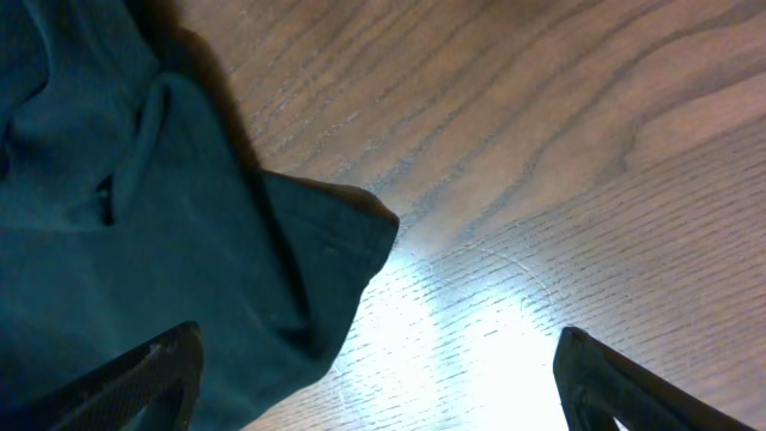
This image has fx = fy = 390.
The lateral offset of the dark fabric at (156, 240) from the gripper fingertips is twelve centimetres left.
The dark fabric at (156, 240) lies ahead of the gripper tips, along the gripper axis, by eleven centimetres.
